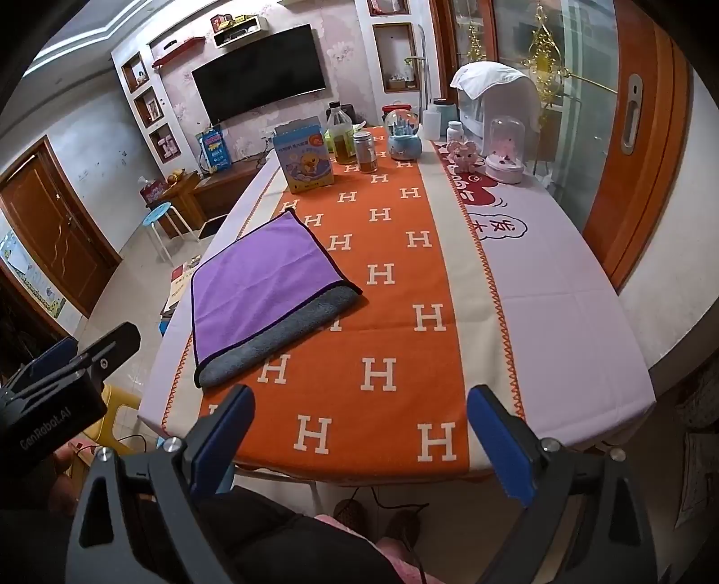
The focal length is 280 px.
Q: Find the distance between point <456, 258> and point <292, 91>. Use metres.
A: 2.236 metres
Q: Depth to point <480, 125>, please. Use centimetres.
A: 59.9 centimetres
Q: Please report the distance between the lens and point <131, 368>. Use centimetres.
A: 140.1 centimetres
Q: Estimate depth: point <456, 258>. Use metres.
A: 0.448 metres
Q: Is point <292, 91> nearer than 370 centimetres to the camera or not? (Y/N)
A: Y
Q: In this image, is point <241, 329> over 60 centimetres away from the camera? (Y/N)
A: N
